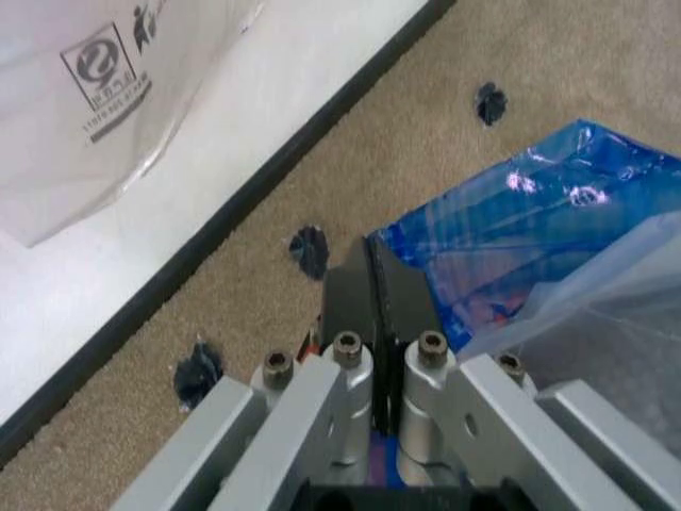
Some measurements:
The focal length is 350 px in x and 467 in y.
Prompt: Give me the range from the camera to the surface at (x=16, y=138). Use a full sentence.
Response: In this image, the depth of the surface at (x=16, y=138) is roughly 0.145 meters.

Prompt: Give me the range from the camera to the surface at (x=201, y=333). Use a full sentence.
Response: In this image, the depth of the surface at (x=201, y=333) is roughly 0.430 meters.

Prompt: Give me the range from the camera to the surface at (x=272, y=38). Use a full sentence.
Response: In this image, the depth of the surface at (x=272, y=38) is roughly 0.304 meters.

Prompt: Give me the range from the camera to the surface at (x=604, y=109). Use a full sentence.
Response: In this image, the depth of the surface at (x=604, y=109) is roughly 0.570 meters.

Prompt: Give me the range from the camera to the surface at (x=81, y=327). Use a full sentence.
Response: In this image, the depth of the surface at (x=81, y=327) is roughly 0.342 meters.

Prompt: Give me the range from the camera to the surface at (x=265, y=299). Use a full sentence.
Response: In this image, the depth of the surface at (x=265, y=299) is roughly 0.449 meters.

